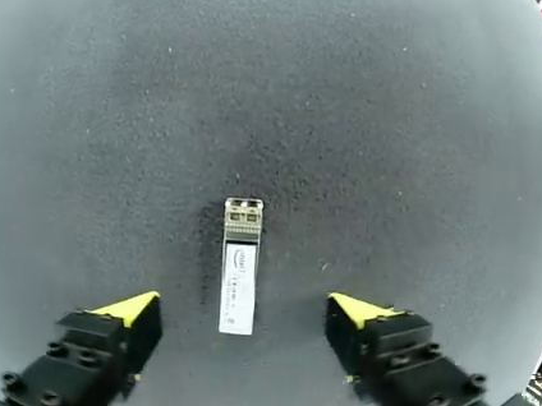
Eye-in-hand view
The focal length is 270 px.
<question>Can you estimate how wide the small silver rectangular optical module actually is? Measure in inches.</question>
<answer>about 0.5 in</answer>
